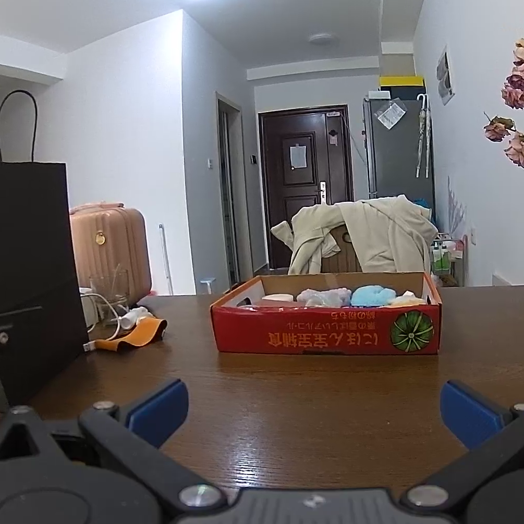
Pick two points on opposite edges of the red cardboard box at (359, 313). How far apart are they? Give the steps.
Actual size ≈ 32.2 cm
Opposite edges: (211, 313), (440, 313)
Apparent size = 440 − 211 = 229 px
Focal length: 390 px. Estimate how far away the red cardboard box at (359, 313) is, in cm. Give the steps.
Depth = focal length × actual size / apparent size = 390 × 32.2 / 229 = 54.8 cm
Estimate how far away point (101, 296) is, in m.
0.717
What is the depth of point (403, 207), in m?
1.335
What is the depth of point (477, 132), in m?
1.723
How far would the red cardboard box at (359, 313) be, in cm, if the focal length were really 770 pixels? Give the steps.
Depth = focal length × actual size / apparent size = 770 × 32.2 / 229 = 108.3 cm
